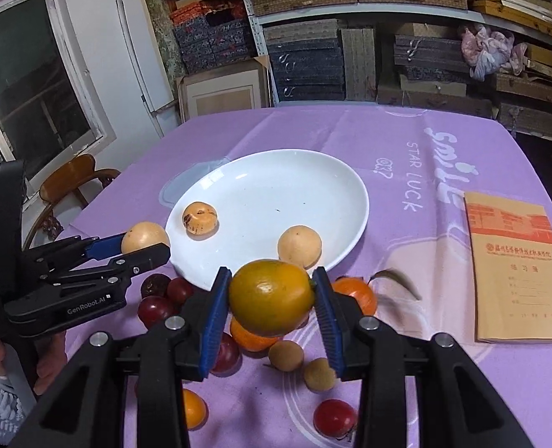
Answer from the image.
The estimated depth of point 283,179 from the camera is 0.388 metres.
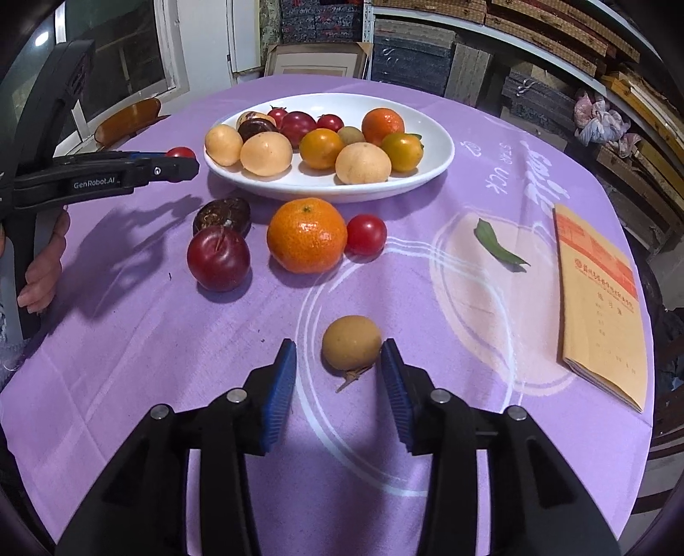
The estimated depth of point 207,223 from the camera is 0.168 metres.
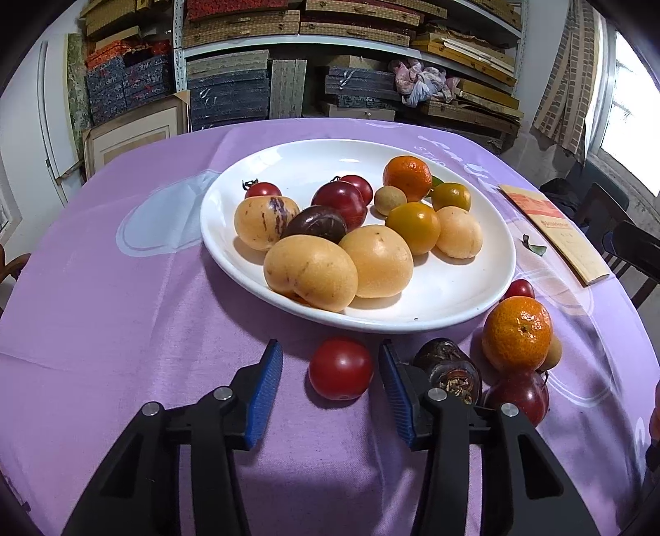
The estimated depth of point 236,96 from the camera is 0.905 metres.
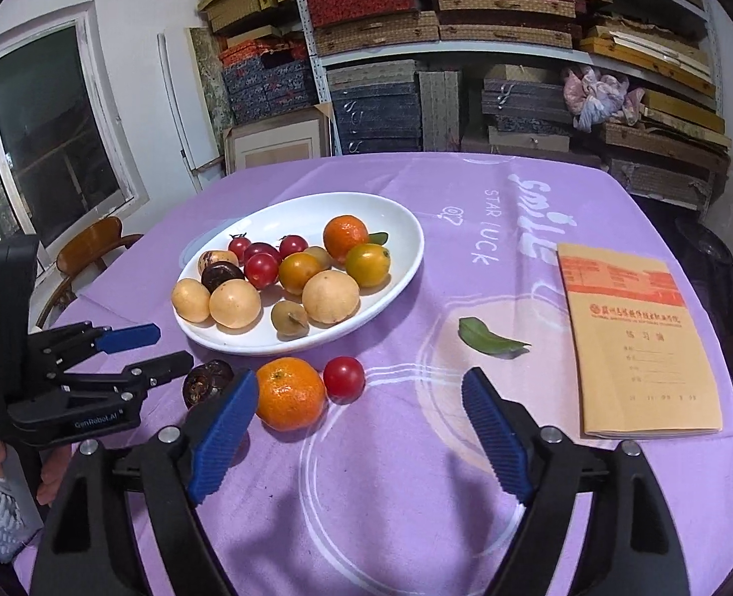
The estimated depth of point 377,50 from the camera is 0.963 metres.
